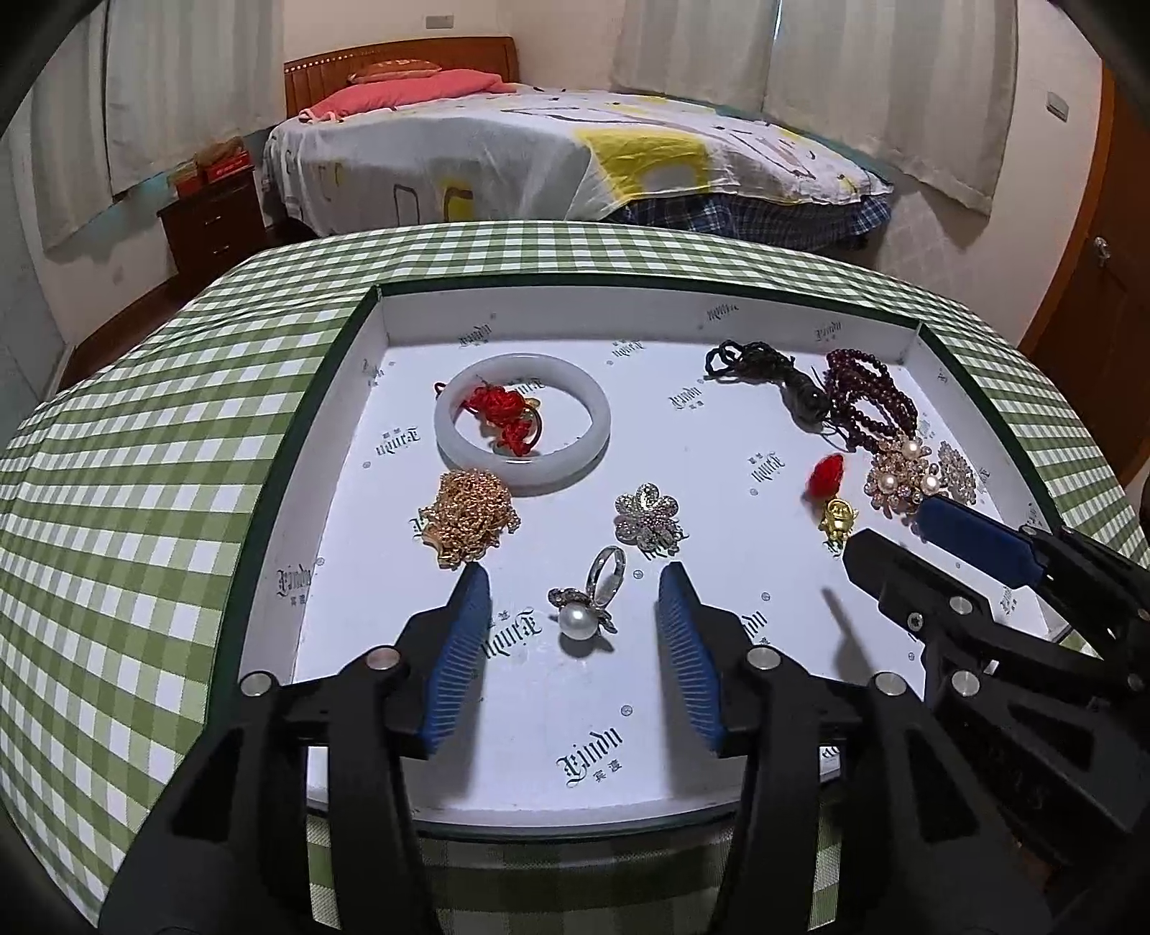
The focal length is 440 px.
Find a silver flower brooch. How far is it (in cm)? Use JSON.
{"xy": [647, 518], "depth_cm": 14.7}
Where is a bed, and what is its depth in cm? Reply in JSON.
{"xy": [561, 159], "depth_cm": 38.8}
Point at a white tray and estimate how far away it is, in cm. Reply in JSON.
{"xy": [504, 741], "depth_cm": 10.2}
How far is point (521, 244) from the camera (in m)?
0.35
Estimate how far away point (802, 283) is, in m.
0.35
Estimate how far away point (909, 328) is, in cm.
22.0
